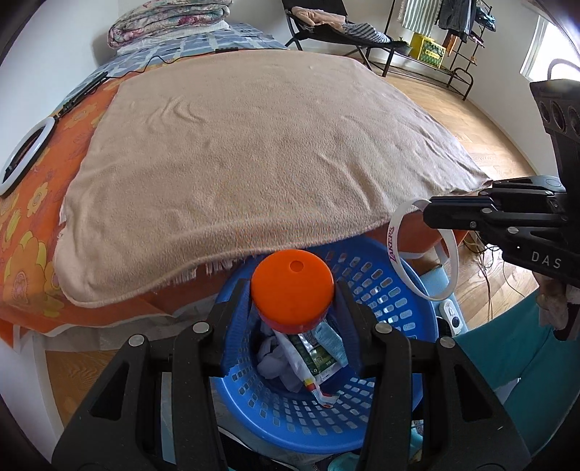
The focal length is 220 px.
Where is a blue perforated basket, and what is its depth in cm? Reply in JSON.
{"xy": [254, 408], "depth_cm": 17.6}
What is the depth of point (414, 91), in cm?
138.3
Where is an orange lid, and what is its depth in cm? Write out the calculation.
Location: (293, 283)
Edges: (258, 308), (330, 272)
Span in the image = √((330 - 258)² + (308 - 272)²) = 80 px
Real span ≈ 4.2 cm
Distance from the camera = focal length × real span / span in the image = 220 × 4.2 / 80 = 11.6 cm
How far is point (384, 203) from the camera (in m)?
0.217
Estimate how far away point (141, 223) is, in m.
0.170
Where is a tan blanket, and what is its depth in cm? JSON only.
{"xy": [234, 154], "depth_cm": 22.4}
